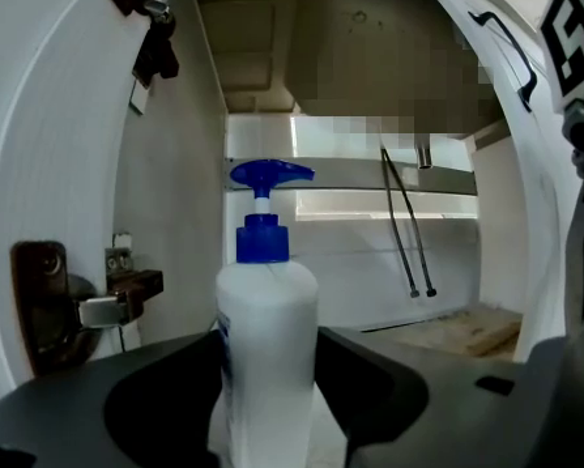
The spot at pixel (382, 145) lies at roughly 551 mm from the camera.
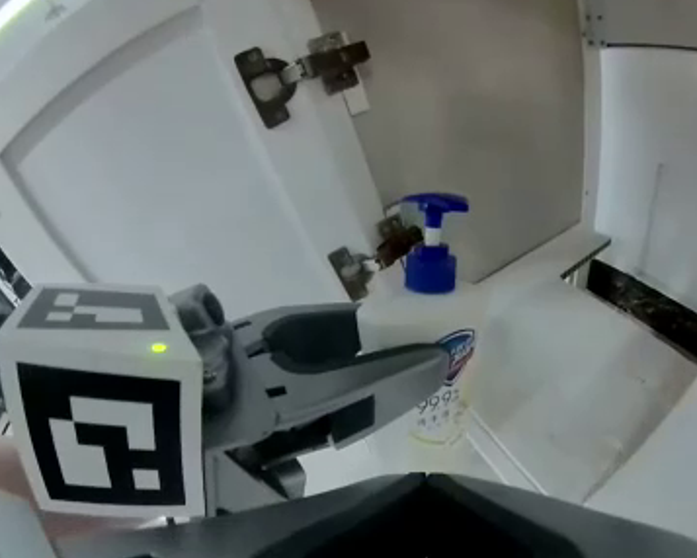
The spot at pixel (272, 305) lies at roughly 304 mm from the camera.
